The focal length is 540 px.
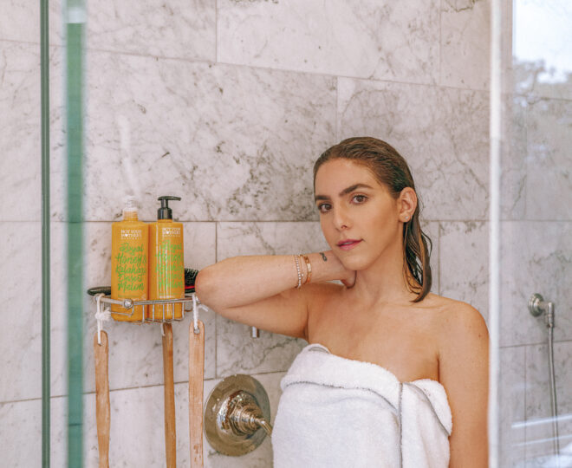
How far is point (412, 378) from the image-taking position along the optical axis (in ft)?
3.51

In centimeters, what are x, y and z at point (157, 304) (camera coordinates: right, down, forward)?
(-27, 15, 114)

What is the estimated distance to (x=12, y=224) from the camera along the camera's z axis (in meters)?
0.73

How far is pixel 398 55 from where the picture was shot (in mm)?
1105

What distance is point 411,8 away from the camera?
3.16ft

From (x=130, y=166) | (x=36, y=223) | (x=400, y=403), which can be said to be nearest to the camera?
(x=36, y=223)

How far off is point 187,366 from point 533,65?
106 centimetres

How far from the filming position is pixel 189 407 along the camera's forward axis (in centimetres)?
117

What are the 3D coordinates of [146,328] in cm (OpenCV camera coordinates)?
(-32, 21, 123)

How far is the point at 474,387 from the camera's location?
1001mm

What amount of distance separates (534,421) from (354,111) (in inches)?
38.2

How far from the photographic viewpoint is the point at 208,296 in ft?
3.89

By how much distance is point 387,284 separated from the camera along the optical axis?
1.20m

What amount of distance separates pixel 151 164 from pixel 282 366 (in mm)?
590

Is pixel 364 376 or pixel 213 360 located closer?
pixel 364 376

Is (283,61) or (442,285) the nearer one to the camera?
(442,285)

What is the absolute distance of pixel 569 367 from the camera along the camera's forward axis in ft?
1.23

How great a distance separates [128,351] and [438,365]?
669mm

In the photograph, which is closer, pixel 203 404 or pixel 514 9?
pixel 514 9

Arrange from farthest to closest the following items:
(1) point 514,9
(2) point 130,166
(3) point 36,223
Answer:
(2) point 130,166 > (3) point 36,223 > (1) point 514,9

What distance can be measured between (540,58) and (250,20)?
3.29ft

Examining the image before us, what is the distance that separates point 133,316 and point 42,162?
0.51 meters

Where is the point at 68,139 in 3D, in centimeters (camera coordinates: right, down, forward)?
(-23, -10, 57)
